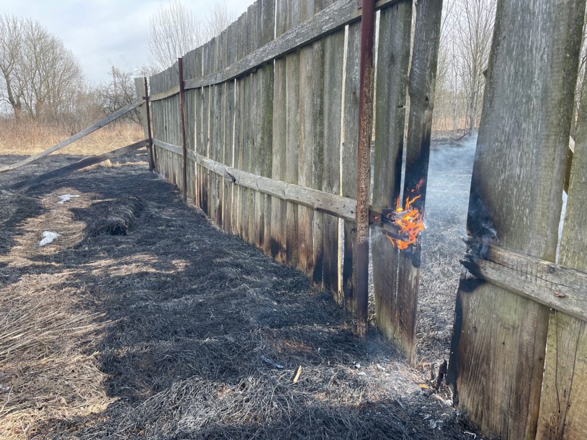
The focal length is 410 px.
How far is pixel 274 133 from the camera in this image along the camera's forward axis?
13.1 ft

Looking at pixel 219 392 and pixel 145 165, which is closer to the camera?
pixel 219 392

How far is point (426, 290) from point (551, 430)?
68.4 inches

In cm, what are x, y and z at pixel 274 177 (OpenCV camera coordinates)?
(-18, -41, 401)

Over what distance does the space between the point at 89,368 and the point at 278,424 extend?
118 centimetres

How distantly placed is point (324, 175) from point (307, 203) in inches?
13.0

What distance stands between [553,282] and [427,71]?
1205 mm

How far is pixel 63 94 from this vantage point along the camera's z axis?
2820 cm

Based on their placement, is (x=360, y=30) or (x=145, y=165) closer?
(x=360, y=30)

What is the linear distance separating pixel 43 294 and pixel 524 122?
3.55 metres

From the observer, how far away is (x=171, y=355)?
8.00ft

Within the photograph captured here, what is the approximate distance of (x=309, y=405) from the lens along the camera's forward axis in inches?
79.4

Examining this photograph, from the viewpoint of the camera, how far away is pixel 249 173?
4.64 metres

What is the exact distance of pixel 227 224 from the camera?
18.6 feet

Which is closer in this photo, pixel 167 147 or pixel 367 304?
pixel 367 304

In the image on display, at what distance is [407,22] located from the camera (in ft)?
7.41

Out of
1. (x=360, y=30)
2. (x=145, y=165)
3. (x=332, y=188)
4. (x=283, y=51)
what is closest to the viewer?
(x=360, y=30)

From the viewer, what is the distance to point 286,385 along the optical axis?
7.06ft

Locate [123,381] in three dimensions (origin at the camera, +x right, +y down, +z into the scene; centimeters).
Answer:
(-92, 87, 224)

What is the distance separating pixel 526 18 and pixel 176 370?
2338 millimetres

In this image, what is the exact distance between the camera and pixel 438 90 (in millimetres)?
13609

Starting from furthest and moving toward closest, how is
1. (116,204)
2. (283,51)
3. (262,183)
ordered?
1. (116,204)
2. (262,183)
3. (283,51)

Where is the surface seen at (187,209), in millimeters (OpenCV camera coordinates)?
(-1846, -185, 7219)
